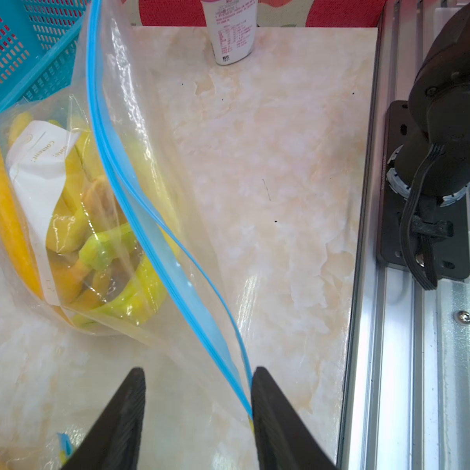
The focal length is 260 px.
Determine whether the white bottle near (x=230, y=33) is within 20 centimeters of the end-effector fingertips.
nope
